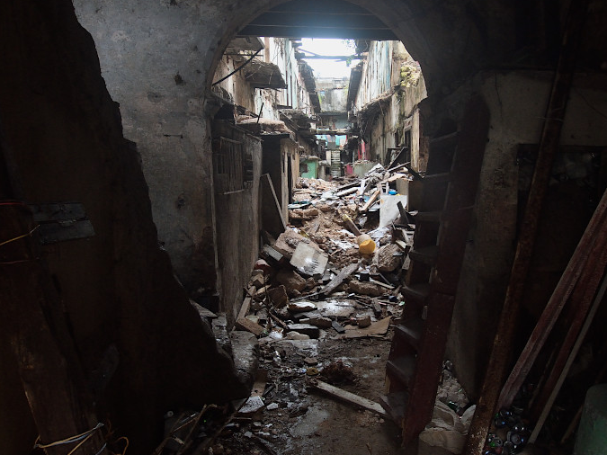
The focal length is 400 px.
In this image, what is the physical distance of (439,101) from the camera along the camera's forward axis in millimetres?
4460

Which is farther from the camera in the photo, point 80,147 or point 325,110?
point 325,110

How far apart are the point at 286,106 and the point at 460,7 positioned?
1406cm

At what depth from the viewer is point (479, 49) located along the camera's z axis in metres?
4.26

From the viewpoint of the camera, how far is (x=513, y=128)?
10.9 feet

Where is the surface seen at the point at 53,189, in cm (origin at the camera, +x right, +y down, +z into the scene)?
(-132, -19, 213)

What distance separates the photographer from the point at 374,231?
364 inches

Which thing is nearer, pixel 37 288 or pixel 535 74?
pixel 37 288

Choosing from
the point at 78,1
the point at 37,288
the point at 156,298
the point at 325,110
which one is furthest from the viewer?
the point at 325,110

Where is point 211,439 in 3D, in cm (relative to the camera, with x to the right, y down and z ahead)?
(-78, 179, 323)

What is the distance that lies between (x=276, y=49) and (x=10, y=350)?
57.0ft

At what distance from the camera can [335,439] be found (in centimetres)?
361

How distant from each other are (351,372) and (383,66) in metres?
17.1

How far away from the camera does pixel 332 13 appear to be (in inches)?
234

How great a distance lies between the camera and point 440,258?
10.4 feet

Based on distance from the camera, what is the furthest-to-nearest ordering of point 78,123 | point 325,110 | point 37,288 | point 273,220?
1. point 325,110
2. point 273,220
3. point 78,123
4. point 37,288

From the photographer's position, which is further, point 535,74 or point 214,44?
point 214,44

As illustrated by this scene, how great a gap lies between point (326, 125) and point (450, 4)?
38.3 metres

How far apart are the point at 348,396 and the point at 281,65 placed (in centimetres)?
1664

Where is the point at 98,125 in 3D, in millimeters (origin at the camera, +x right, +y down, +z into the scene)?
(-1350, -655, 2687)

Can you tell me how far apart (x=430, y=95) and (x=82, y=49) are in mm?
3567

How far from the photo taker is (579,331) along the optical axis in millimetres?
3143

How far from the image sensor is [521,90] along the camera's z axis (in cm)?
330
